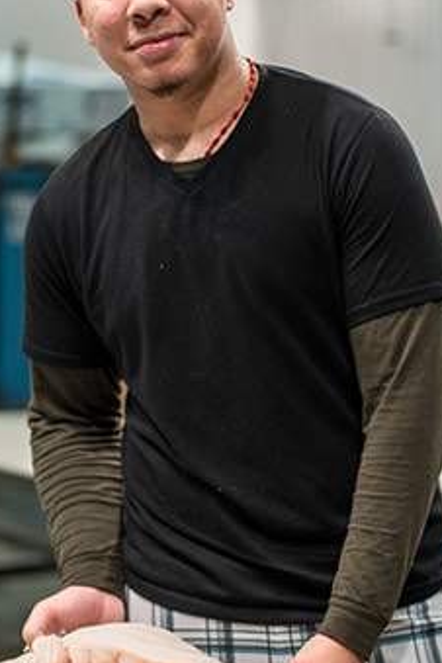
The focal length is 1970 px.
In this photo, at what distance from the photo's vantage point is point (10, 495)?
8.64 metres

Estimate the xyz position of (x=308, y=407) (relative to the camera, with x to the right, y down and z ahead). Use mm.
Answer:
(90, 79, 2043)

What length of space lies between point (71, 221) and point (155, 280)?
0.17m

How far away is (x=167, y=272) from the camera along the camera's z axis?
6.81ft

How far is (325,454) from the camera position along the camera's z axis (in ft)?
6.74

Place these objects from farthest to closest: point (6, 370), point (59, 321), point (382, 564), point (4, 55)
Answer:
point (4, 55), point (6, 370), point (59, 321), point (382, 564)

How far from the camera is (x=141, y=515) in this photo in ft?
7.21

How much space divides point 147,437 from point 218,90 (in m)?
0.39

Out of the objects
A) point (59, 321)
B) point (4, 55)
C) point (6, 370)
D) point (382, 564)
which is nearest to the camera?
point (382, 564)

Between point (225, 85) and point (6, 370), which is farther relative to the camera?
point (6, 370)

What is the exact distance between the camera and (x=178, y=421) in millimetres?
2105

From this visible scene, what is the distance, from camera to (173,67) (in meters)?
1.96

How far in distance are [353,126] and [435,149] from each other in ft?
39.1

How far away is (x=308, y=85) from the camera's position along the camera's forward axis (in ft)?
6.84

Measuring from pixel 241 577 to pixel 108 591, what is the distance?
17 cm

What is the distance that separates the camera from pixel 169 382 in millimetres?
2101

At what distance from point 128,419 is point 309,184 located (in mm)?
385

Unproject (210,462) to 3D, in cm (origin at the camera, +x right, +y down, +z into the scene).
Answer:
(-1, 14, 209)

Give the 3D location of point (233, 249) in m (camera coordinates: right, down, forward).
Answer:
(0.01, -0.08, 2.03)

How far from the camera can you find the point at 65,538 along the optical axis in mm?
2229

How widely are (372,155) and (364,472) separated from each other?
0.31 m

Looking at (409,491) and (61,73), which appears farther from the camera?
(61,73)

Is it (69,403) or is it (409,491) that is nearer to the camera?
(409,491)
